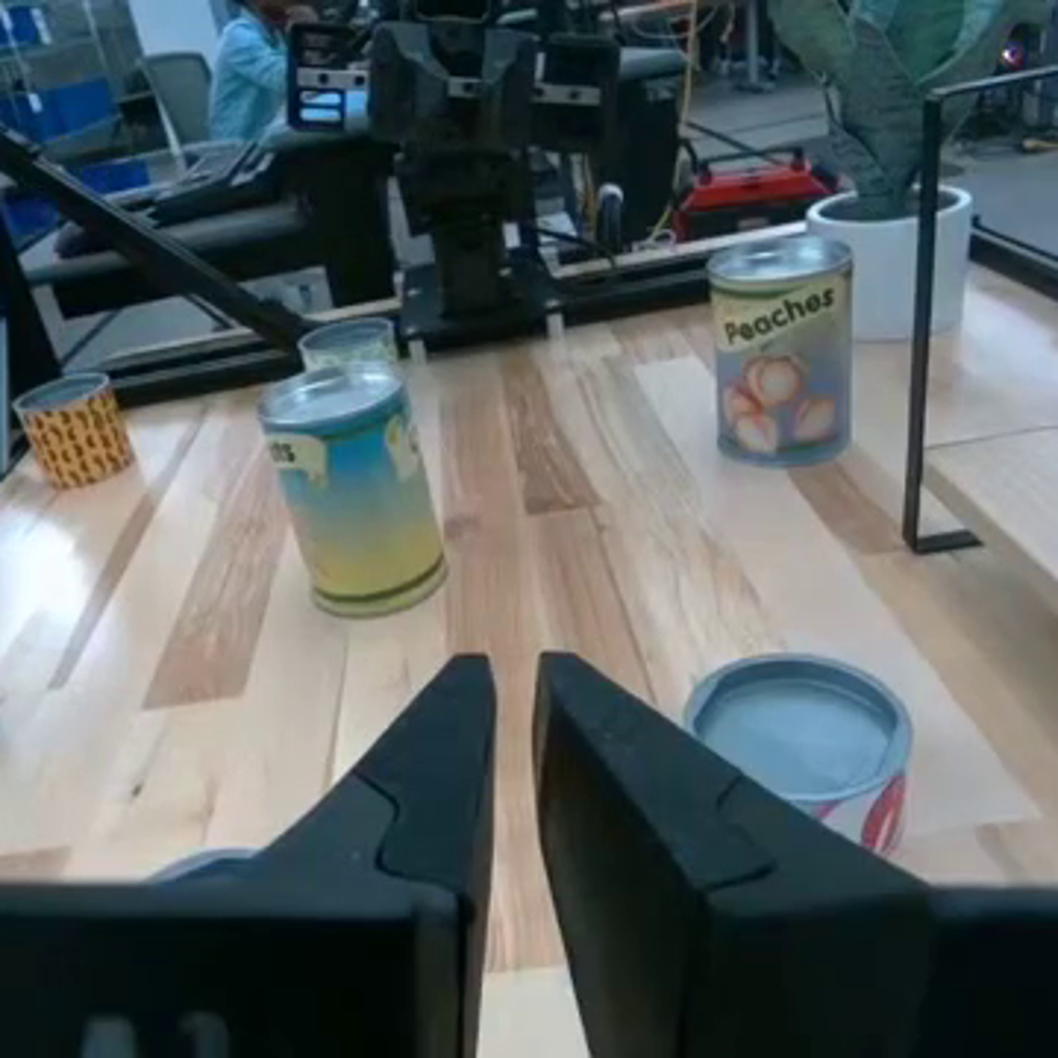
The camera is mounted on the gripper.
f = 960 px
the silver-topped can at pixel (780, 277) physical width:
6.3 cm.
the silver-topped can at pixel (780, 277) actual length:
11.2 cm.
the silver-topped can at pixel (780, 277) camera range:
44.1 cm.
